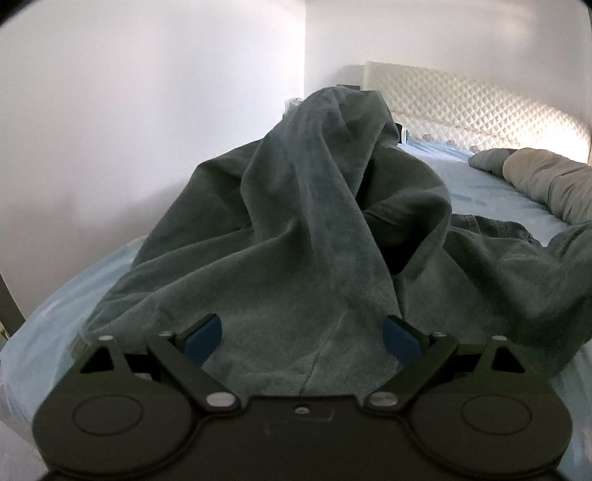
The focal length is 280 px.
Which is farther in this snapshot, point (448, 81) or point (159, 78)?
point (448, 81)

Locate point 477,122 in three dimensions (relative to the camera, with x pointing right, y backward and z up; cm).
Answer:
(110.3, -135.4, 85.0)

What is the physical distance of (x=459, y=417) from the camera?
50mm

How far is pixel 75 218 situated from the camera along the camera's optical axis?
0.574 m

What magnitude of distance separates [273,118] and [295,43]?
628 mm

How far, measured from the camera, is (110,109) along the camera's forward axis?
0.573 meters

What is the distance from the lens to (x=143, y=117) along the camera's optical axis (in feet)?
2.316

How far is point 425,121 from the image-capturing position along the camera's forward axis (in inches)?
59.49

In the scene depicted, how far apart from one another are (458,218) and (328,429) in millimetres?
398

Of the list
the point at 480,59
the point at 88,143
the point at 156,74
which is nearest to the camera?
the point at 88,143

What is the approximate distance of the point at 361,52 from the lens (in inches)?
59.21

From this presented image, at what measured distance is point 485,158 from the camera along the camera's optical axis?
2.974ft

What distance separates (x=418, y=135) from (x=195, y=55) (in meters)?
1.397

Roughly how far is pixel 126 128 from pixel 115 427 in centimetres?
90.8

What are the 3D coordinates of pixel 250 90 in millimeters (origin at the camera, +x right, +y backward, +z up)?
(-280, -1211, 846)

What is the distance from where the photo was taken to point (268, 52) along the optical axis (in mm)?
1233

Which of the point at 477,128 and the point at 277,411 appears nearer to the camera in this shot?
the point at 277,411

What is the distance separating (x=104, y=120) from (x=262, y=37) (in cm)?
102.8

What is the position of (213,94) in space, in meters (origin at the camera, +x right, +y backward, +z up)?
(-0.389, -0.984, 0.687)

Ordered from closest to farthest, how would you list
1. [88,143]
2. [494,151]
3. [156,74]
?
1. [88,143]
2. [156,74]
3. [494,151]

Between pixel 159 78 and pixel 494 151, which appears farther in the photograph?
pixel 494 151

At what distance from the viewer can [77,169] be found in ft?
1.779

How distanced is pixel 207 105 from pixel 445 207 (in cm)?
111.4
